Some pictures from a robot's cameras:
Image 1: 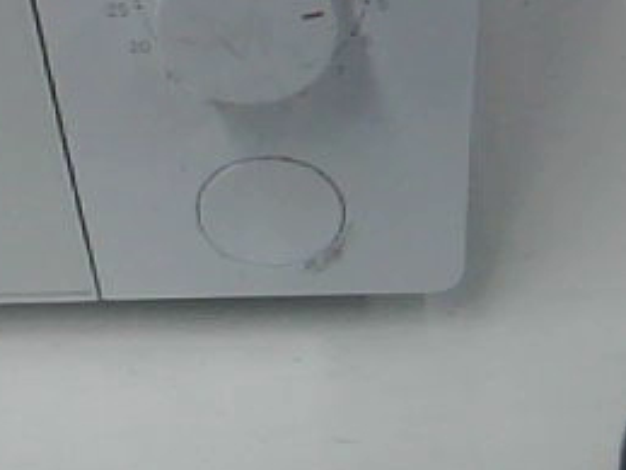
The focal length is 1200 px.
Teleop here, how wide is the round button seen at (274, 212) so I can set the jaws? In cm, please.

3.5 cm.

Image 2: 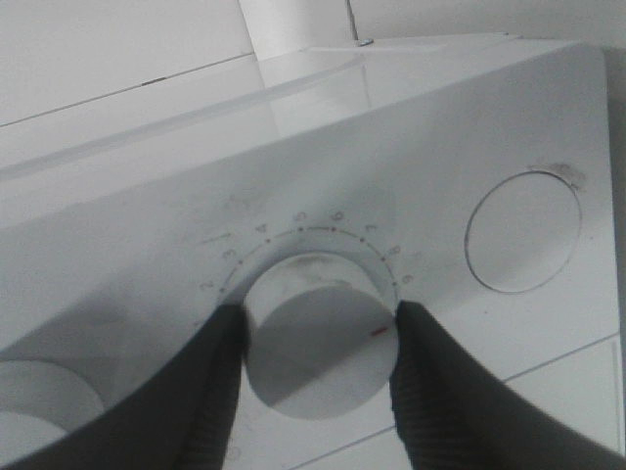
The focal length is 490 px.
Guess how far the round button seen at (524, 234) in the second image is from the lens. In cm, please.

13.5 cm.

